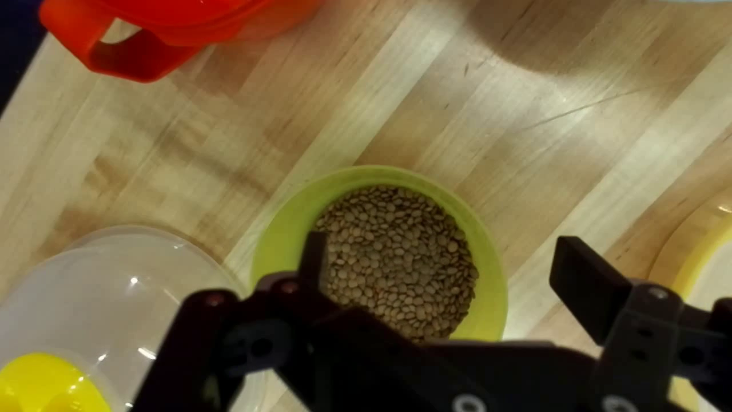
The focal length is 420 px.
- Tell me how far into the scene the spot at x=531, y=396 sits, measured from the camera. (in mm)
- It's 82 millimetres away.
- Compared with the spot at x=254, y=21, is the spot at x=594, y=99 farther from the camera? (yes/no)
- yes
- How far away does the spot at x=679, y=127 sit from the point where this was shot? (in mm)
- Estimated at 205 millimetres.
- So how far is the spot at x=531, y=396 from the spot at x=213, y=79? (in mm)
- About 231 millimetres, straight-line.
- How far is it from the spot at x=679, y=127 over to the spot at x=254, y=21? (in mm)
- Around 204 millimetres.
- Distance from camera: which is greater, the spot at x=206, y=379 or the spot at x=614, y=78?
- I'd go with the spot at x=614, y=78.
